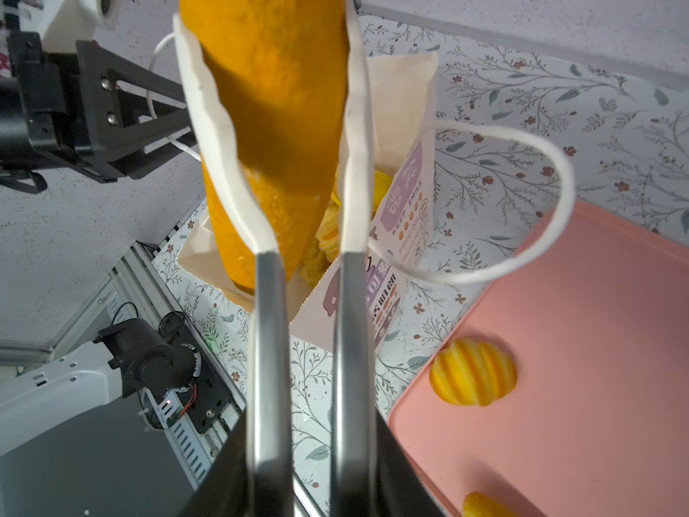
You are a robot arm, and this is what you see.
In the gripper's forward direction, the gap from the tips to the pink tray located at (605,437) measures 12 centimeters.
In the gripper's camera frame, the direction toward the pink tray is down.
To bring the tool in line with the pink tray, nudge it right.
